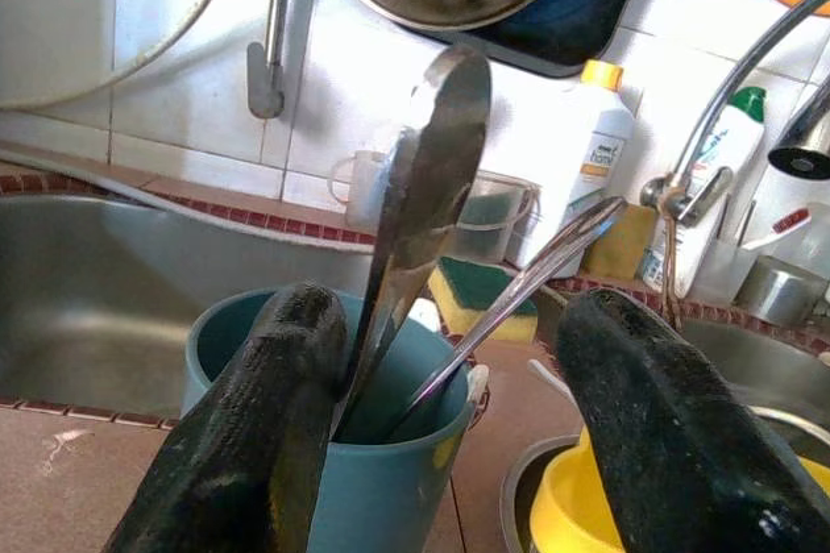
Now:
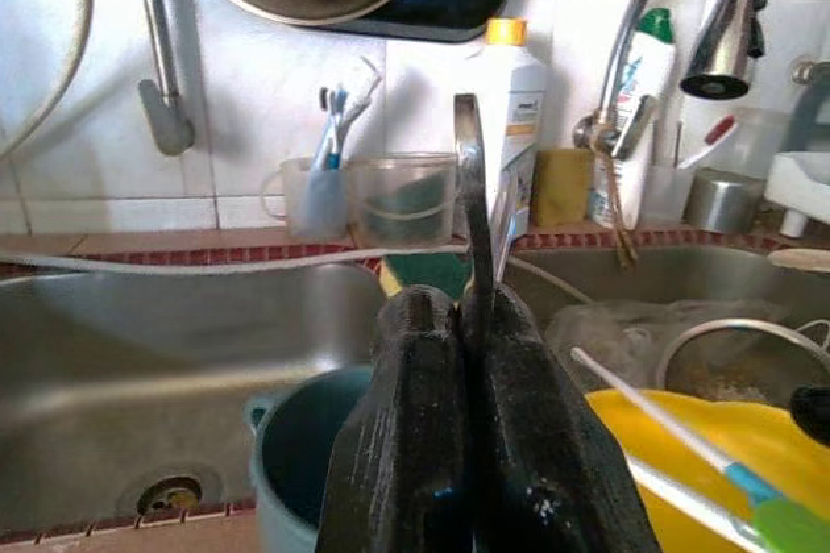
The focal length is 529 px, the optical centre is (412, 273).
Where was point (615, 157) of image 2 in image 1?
[681, 222]
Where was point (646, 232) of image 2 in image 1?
[695, 303]
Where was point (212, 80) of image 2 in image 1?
[312, 59]
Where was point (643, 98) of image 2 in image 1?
[721, 169]
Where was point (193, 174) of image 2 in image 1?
[271, 143]
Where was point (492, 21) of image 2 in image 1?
[590, 62]
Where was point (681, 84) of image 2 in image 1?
[770, 156]
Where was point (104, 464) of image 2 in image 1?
[118, 393]
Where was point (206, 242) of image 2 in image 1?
[267, 209]
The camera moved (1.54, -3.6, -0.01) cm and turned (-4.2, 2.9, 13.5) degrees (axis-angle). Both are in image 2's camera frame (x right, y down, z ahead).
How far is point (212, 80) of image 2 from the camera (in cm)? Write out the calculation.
In image 1: (312, 59)
Lens distortion: small
With the camera's turn undone = (312, 59) rotated by (4.2, -2.9, -13.5) degrees = (226, 44)
Shift in y = 44 - 80 = -36 px
Pixels from centre = 44 - 273 = -229 px
Depth = (focal length × move down - pixels from centre × move ahead) / shift = (529 × (-3.6) - (-229) × (-0.01)) / (-36) = (-1904.4 - 2.29) / (-36) = -1906.69 / (-36) = 53.0 cm
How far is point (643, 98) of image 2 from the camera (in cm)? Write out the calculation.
In image 1: (721, 169)
Lens distortion: small
With the camera's turn undone = (721, 169) rotated by (4.2, -2.9, -13.5) degrees = (656, 65)
Shift in y = 65 - 98 = -33 px
Pixels from centre = 65 - 273 = -208 px
Depth = (focal length × move down - pixels from centre × move ahead) / shift = (529 × (-3.6) - (-208) × (-0.01)) / (-33) = (-1904.4 - 2.08) / (-33) = -1906.48 / (-33) = 57.8 cm
